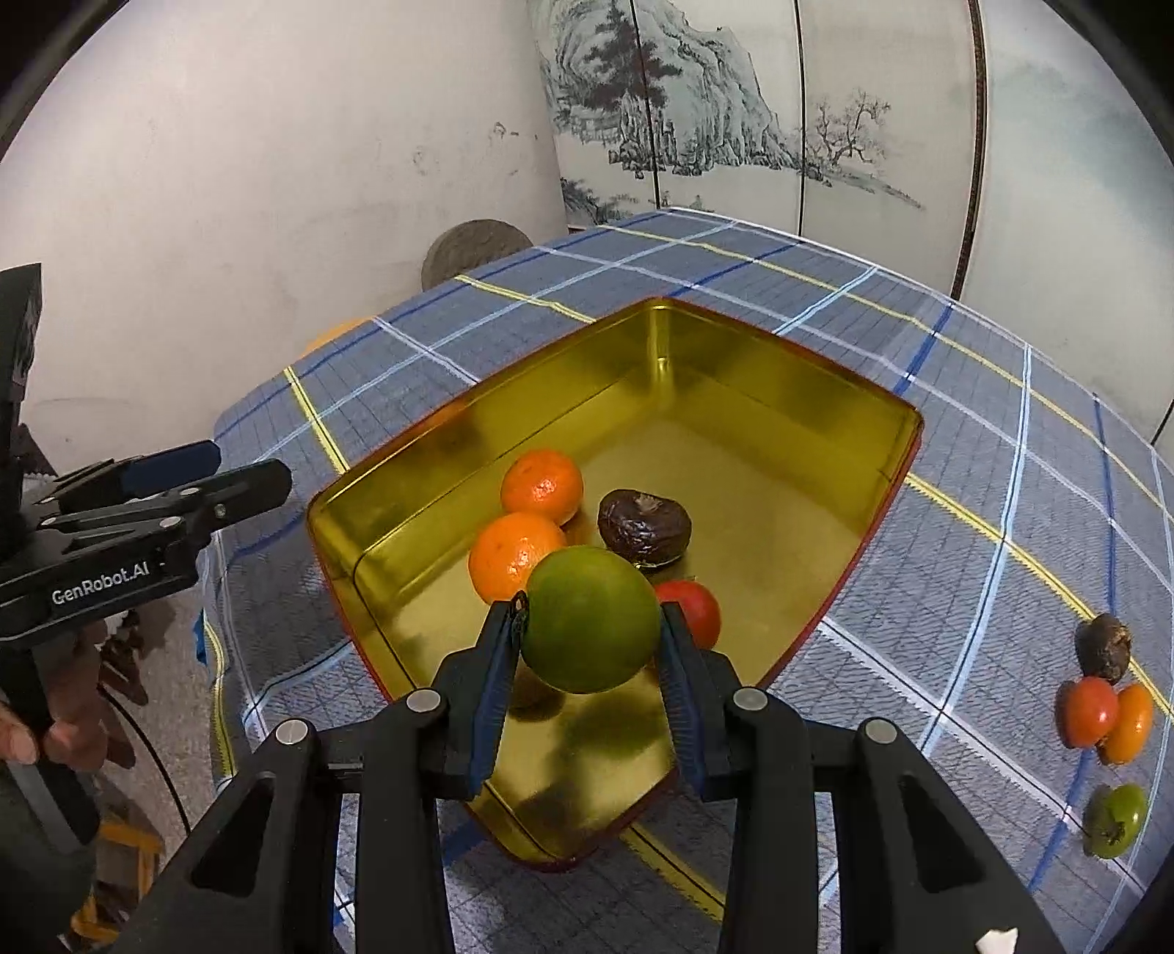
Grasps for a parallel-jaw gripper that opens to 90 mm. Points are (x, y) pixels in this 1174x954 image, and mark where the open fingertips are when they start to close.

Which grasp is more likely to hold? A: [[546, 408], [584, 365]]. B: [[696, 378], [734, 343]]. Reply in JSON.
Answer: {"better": "B", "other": "finger_hits_object"}

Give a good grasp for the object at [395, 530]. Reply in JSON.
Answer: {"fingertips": [[831, 537], [882, 577]]}

